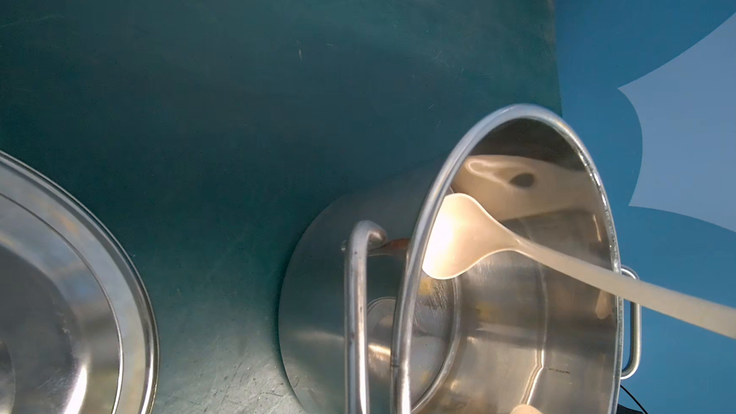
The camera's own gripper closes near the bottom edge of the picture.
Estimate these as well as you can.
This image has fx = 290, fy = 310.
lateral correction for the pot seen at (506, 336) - Right
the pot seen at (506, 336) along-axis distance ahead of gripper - 0.181 m
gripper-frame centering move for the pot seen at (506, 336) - Right by 0.161 m, down by 0.136 m
